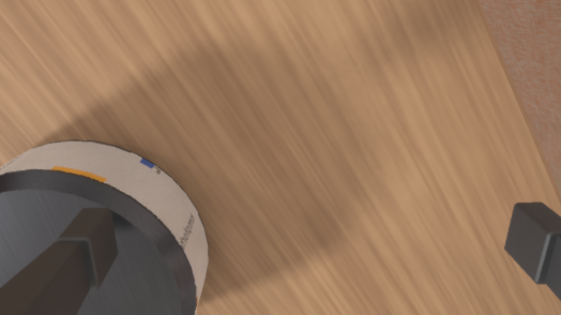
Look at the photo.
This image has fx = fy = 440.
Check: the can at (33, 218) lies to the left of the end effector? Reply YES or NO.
YES

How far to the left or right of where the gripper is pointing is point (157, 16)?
left 4.6 centimeters

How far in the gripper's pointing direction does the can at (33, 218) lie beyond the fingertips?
0.8 centimeters

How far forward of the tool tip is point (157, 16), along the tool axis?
4.1 centimeters

